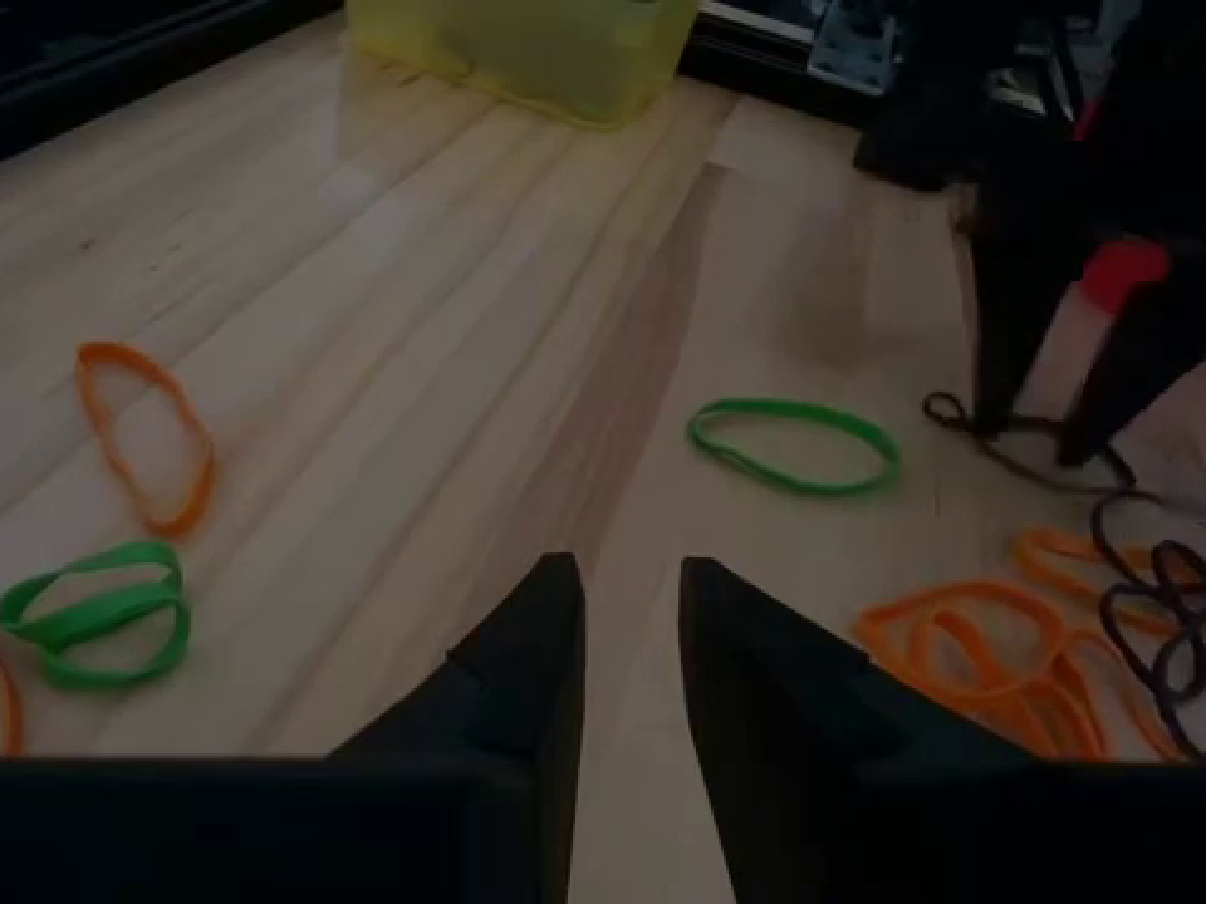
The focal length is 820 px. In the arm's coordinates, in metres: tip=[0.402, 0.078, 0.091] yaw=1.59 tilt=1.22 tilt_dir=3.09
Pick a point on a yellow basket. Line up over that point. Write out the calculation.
Yellow basket: at (574, 59)
Where the gripper would land: (537, 874)
Offset right in the picture ~ -0.003 m
Offset up in the picture ~ 0.372 m
Picture right, in the arm's axes = (cos(yaw), sin(yaw)) = (cos(1.59), sin(1.59)) = (-0.019, 1.000)
Picture up, in the arm's axes = (-sin(yaw), cos(yaw)) = (-1.000, -0.019)
Move = offset right * picture right + offset up * picture up = -0.003 * (-0.019, 1.000) + 0.372 * (-1.000, -0.019) = (-0.372, -0.010) m
New position = tip + move = (0.402, 0.078) + (-0.372, -0.010) = (0.030, 0.068) m
Length of the move = sqrt((-0.372)**2 + (-0.010)**2) = 0.372 m
Already lined up (within 0.02 m)? 0.372 >= 0.02, so no
